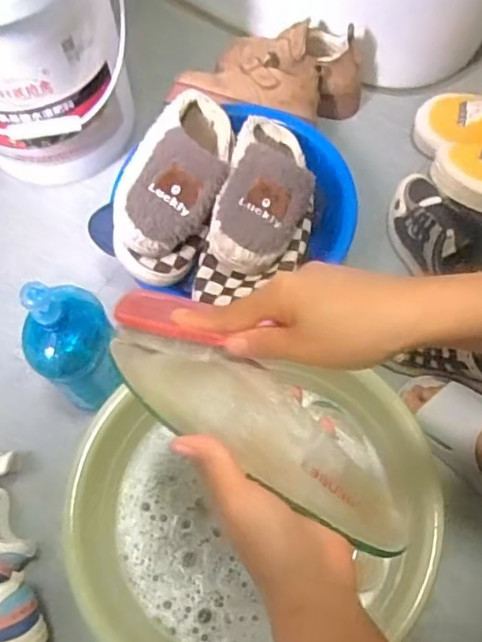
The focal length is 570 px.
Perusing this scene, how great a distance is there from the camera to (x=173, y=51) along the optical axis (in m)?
1.113

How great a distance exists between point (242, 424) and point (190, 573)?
0.377m

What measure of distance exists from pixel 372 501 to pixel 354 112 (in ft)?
2.659

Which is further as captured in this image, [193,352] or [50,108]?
[50,108]

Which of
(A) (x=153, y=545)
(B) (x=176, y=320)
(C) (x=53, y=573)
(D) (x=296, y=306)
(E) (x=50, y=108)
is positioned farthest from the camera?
(E) (x=50, y=108)

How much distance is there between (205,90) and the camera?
92.1cm

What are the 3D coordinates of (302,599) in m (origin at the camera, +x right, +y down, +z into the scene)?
(0.032, 0.143, 0.274)

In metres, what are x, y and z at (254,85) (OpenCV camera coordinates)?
(0.024, -0.333, 0.900)

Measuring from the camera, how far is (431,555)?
559 millimetres

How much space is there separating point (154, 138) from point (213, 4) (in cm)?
43.6

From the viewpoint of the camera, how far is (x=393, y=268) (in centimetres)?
87.9

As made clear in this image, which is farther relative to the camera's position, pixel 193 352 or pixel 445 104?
pixel 445 104

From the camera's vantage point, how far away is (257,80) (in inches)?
35.57

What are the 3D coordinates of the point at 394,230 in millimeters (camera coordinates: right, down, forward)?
(233, -129, 881)

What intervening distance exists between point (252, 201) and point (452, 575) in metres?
0.534

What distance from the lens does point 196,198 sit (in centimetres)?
75.2

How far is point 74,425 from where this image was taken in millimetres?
812

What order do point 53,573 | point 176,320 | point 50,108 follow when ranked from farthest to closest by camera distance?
1. point 50,108
2. point 53,573
3. point 176,320

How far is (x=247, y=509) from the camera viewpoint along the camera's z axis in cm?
29.0

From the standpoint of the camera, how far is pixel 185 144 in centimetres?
75.6

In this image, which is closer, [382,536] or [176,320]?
[382,536]

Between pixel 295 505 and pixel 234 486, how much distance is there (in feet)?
0.148

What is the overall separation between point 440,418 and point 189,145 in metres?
0.469
